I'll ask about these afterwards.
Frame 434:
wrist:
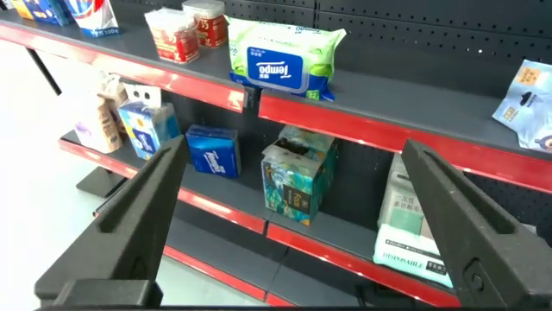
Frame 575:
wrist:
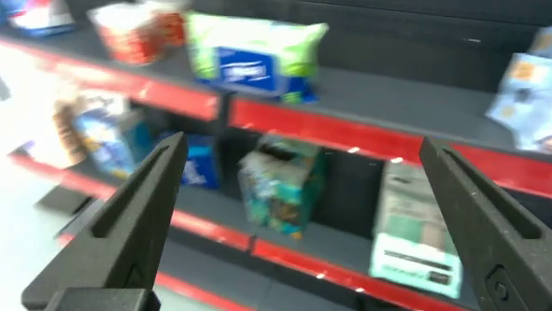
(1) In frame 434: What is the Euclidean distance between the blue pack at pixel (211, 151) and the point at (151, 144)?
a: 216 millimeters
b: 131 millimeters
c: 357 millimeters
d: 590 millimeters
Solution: a: 216 millimeters
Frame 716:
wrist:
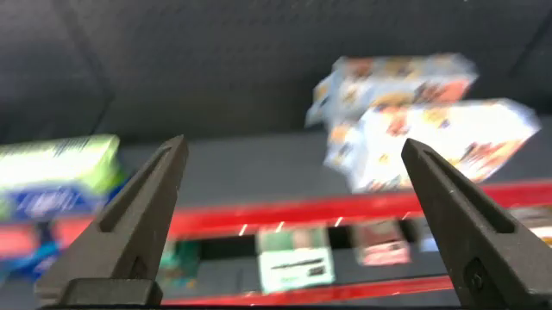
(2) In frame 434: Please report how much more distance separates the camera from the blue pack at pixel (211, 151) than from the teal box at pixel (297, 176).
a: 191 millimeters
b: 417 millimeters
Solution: a: 191 millimeters
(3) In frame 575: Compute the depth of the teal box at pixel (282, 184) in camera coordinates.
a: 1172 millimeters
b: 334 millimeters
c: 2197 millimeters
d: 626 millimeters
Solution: d: 626 millimeters
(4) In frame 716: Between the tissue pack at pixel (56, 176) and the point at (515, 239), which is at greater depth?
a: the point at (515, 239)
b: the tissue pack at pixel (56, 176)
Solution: b: the tissue pack at pixel (56, 176)
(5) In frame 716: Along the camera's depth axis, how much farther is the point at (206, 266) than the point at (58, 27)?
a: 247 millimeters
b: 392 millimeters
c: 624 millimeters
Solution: a: 247 millimeters
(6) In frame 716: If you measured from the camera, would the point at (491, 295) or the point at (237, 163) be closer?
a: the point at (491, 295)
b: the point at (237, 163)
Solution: a: the point at (491, 295)
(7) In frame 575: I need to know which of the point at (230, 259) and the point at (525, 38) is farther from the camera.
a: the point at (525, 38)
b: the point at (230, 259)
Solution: b: the point at (230, 259)
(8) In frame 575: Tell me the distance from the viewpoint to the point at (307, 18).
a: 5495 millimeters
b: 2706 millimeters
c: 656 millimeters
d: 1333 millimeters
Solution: c: 656 millimeters
